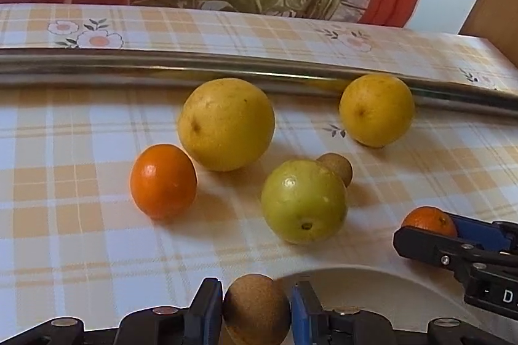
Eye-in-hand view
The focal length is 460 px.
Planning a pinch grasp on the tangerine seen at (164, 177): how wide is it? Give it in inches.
1.4 inches
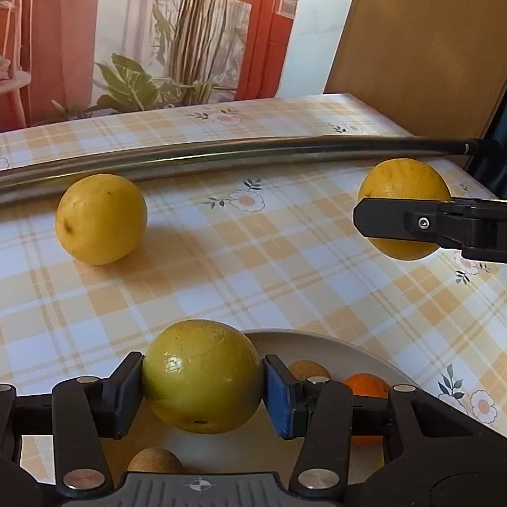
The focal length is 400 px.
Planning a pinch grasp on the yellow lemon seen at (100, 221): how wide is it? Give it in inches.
2.1 inches
